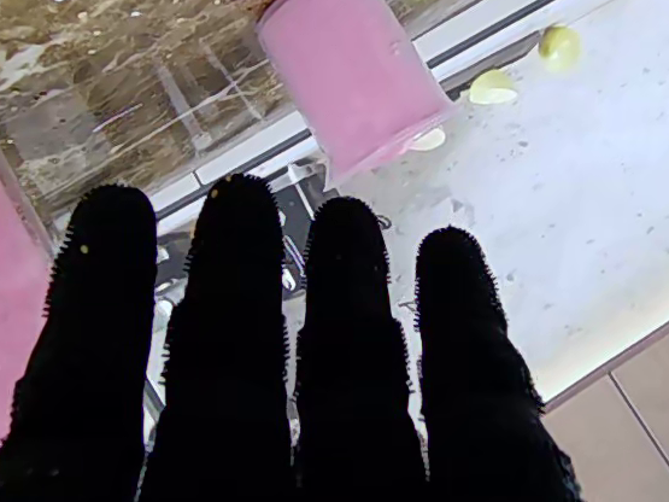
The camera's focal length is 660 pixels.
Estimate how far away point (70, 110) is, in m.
0.264
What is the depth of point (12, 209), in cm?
21.8
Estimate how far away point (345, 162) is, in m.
0.276
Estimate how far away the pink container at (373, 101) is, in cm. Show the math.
Actual size ~ 5.5 cm
Opposite edges: (293, 98), (408, 38)
Size in pixels = sqrt((408 - 293)**2 + (98 - 38)**2) = 130 px
Depth = focal length * actual size / size in pixels = 660 * 5.5 / 130 = 27.9 cm
